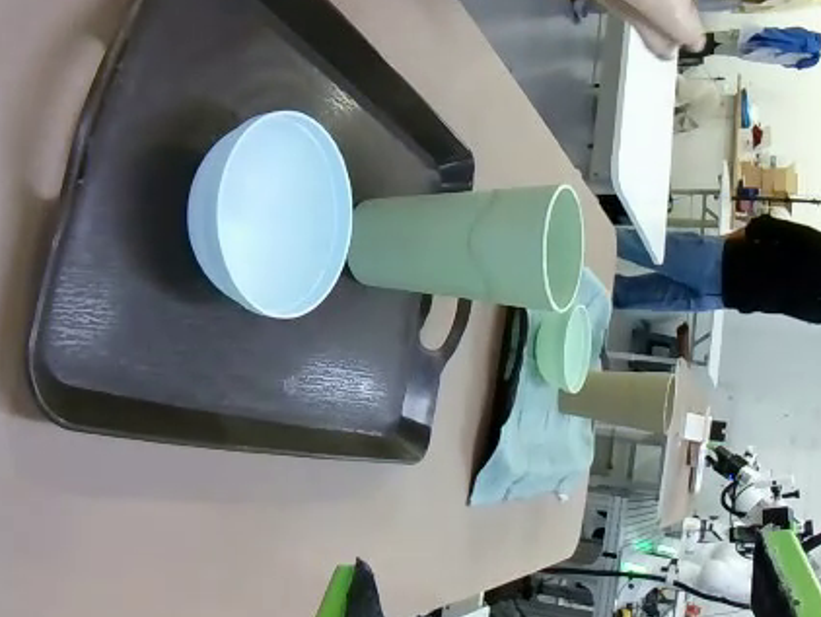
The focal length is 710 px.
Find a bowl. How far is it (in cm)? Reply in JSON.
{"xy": [563, 335], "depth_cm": 89.0}
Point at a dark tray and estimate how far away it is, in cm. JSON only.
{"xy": [144, 355], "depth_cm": 36.6}
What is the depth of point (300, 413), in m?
0.517
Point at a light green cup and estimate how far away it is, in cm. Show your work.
Pixel: (502, 248)
Edges: (465, 193), (465, 296)
Span in pixels = 296 - 193 = 103 px
Physical span ≈ 7.1 cm
Distance = focal length × physical span / span in pixels = 710 × 7.1 / 103 = 48.9 cm
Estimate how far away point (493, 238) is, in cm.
45.7
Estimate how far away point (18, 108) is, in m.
0.260
